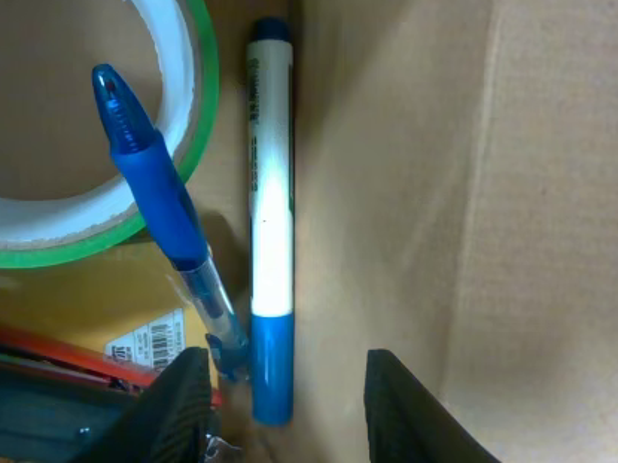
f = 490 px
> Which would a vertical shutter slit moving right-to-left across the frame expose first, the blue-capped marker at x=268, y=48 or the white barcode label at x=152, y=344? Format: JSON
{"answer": "the blue-capped marker"}
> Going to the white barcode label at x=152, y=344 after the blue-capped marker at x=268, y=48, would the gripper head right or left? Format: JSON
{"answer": "left"}
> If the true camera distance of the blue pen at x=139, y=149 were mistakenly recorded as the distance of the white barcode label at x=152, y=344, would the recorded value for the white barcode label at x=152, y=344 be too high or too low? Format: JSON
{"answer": "too low"}
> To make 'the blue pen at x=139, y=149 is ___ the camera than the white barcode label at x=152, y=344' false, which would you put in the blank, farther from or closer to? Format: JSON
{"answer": "farther from"}
